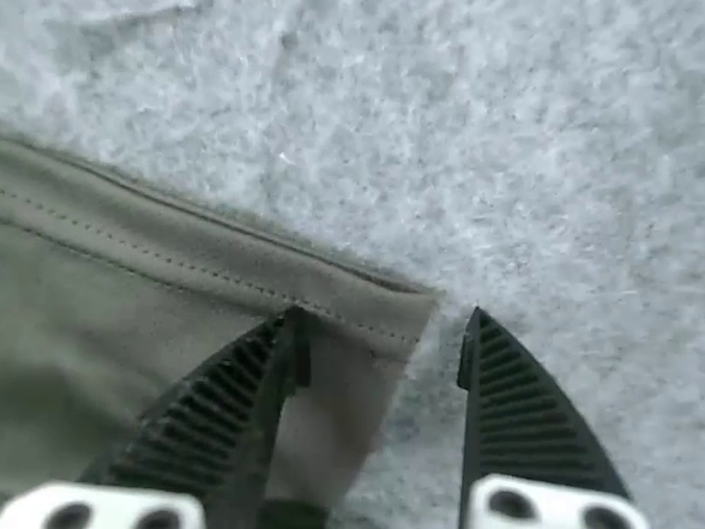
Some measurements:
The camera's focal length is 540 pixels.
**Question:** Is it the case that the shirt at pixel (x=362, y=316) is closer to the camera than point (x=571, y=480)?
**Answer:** Nope.

